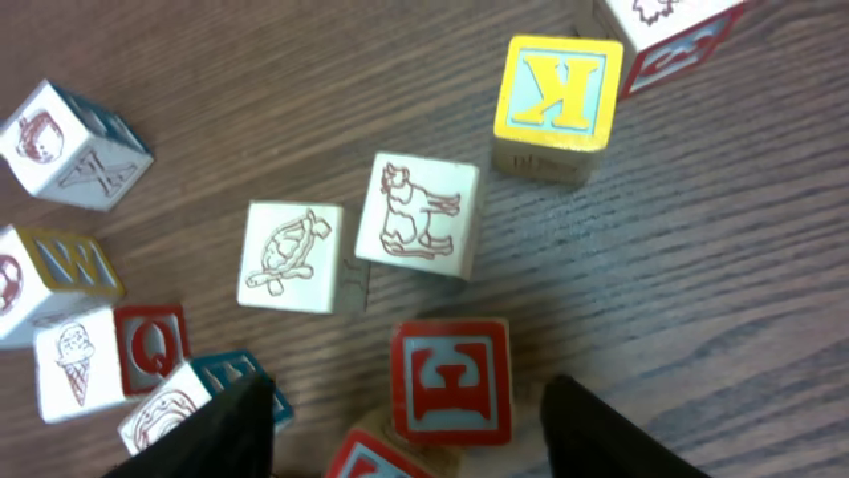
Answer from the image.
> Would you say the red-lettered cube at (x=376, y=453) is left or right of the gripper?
left
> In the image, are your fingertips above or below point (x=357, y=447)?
Above
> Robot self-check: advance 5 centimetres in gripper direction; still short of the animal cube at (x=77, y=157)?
Yes
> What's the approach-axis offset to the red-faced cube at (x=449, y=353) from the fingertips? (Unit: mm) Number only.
14
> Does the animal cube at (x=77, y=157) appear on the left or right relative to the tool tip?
left
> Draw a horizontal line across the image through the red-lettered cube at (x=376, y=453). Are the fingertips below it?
No
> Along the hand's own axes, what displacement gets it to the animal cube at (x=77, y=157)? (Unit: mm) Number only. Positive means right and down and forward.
-119, -35, 73
